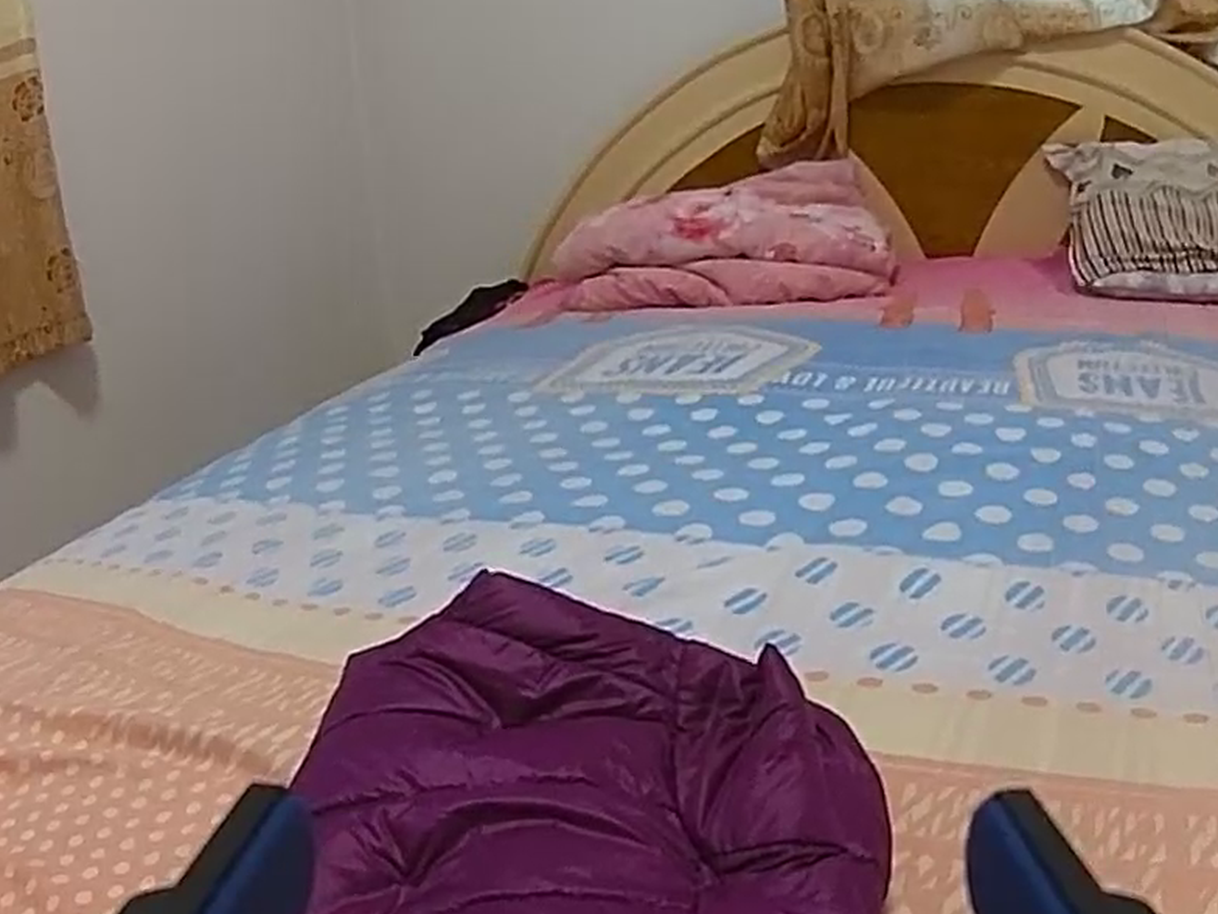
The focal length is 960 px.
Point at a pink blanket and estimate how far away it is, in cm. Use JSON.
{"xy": [783, 237], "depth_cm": 148.4}
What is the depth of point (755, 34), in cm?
176.5
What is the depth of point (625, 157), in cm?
198.0
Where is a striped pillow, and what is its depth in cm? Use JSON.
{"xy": [1198, 223], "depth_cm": 134.4}
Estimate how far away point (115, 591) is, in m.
0.738
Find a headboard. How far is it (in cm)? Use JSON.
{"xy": [948, 145], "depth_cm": 167.6}
